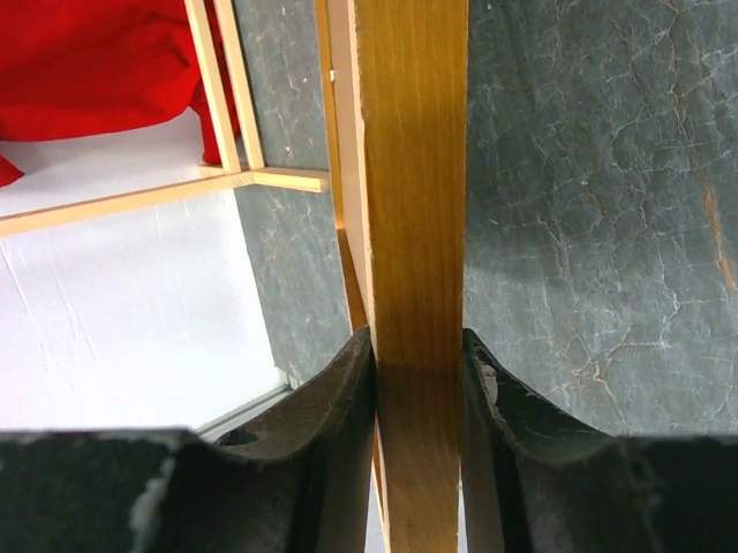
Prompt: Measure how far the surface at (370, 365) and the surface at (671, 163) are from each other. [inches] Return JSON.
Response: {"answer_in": 8}

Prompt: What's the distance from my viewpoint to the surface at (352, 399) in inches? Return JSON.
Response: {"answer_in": 4}

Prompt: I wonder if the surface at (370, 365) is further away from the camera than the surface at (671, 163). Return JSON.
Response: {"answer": false}

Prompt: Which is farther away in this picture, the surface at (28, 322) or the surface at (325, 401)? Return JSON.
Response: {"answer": "surface at (28, 322)"}

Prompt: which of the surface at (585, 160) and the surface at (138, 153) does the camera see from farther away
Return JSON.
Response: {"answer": "surface at (138, 153)"}

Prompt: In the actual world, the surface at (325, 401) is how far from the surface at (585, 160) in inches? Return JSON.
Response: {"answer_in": 9}

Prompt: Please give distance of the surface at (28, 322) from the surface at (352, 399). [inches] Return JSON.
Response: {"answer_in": 23}

